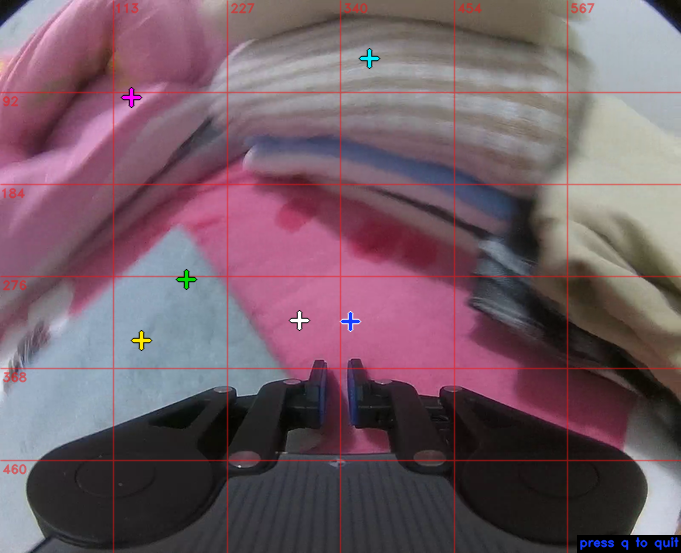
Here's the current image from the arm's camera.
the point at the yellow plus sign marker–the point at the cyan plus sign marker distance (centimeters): 23.3
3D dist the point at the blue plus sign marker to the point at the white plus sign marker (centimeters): 3.2
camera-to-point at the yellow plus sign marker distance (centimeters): 20.1
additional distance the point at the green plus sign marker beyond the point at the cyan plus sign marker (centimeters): 10.7
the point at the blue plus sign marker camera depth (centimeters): 18.9
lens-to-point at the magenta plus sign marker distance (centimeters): 24.2
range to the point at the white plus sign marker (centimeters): 19.6
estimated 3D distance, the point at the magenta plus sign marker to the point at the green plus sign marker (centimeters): 22.7
